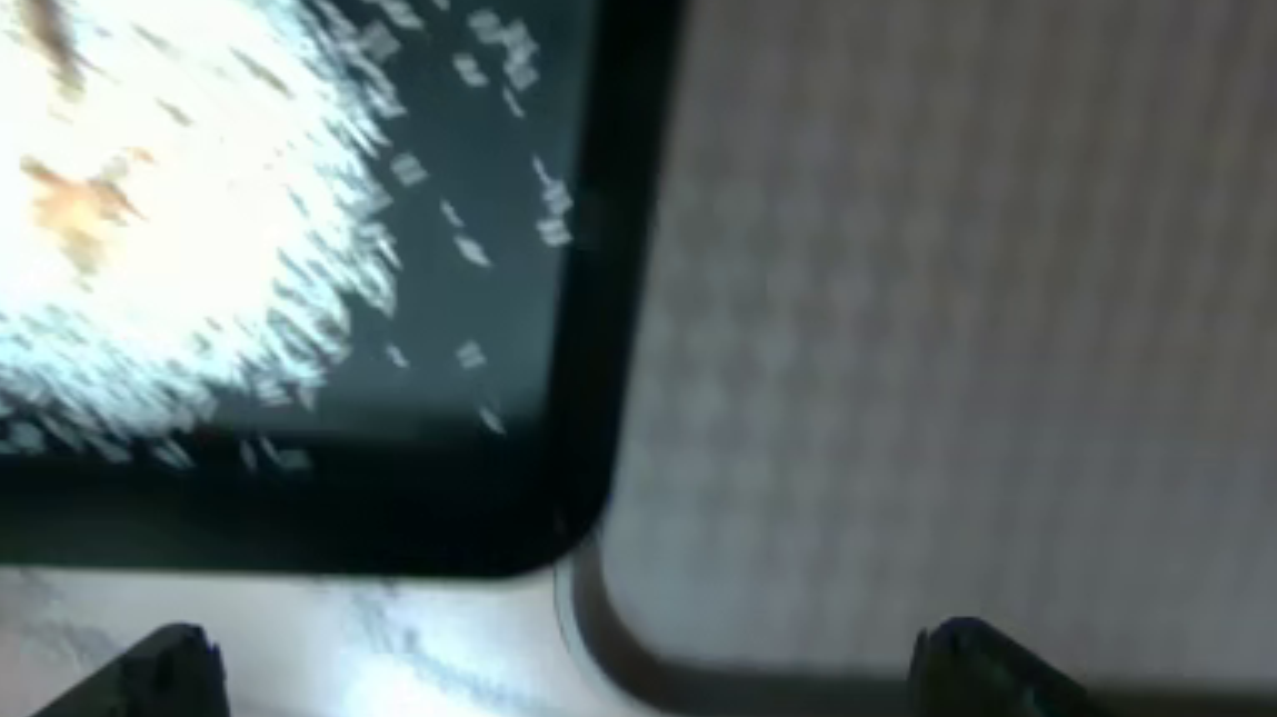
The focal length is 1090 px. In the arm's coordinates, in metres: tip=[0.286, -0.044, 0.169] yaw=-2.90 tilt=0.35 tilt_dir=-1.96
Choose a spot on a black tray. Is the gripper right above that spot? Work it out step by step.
Black tray: pixel (438, 475)
Going straight down, the gripper lands at: (402, 309)
Offset right in the image ≈ 0.008 m
Offset up in the image ≈ -0.043 m
Image right, in the arm's axes = (cos(yaw), sin(yaw)) = (cos(-2.90), sin(-2.90)) = (-0.971, -0.239)
Image up, in the arm's axes = (-sin(yaw), cos(yaw)) = (0.239, -0.971)
Move = offset right × image right + offset up × image up = 0.008 × (-0.971, -0.239) + (-0.043) × (0.239, -0.971) = (-0.018, 0.040) m
Goal = tip + move = (0.286, -0.044) + (-0.018, 0.040) = (0.268, -0.004) m
Length of the move = √((-0.018)² + 0.040²) = 0.044 m
Lined up (within 0.02 m)? 0.044 ≥ 0.02, so no
